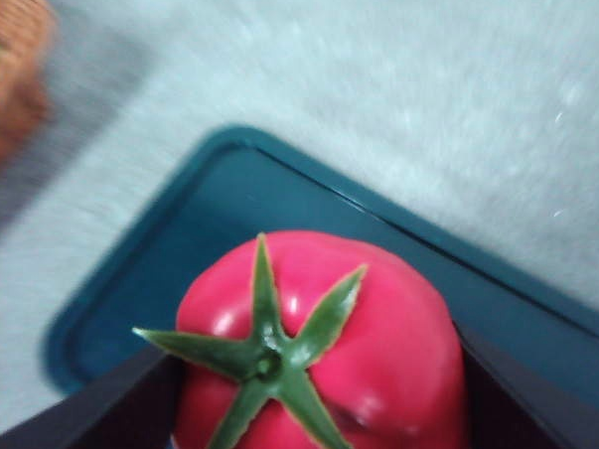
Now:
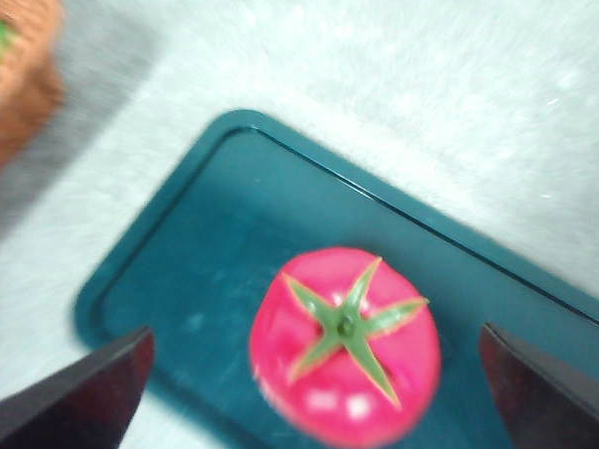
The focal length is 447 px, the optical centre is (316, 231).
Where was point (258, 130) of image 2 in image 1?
[254, 147]
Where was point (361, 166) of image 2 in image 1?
[362, 183]
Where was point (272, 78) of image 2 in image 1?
[268, 95]
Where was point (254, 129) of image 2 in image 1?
[250, 146]
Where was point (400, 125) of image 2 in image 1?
[402, 141]
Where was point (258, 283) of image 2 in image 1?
hidden
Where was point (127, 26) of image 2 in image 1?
[119, 42]
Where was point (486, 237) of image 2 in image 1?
[497, 257]
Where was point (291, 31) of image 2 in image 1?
[288, 48]
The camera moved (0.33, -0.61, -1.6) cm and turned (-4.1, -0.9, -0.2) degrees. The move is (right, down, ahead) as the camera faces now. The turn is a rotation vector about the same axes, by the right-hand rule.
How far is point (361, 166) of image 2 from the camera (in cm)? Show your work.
Same point in image 1: (362, 183)
Lens distortion: small
Corrected for the turn = (362, 183) rotated by (4.1, 0.9, 0.2) degrees = (370, 150)
Shift in y = 150 - 166 = -16 px
Pixels from centre = 150 - 231 = -81 px
Depth = (focal length * move down - pixels from centre * move ahead) / shift = (447 * (-0.61) - (-81) * (-1.6)) / (-16) = (-272.67 - 129.6) / (-16) = -402.27 / (-16) = 25.1 cm
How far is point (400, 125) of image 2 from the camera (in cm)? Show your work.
Same point in image 1: (402, 141)
Lens distortion: small
Corrected for the turn = (402, 141) rotated by (4.1, 0.9, 0.2) degrees = (411, 107)
Shift in y = 107 - 125 = -18 px
Pixels from centre = 107 - 231 = -124 px
Depth = (focal length * move down - pixels from centre * move ahead) / shift = (447 * (-0.61) - (-124) * (-1.6)) / (-18) = (-272.67 - 198.4) / (-18) = -471.07 / (-18) = 26.2 cm
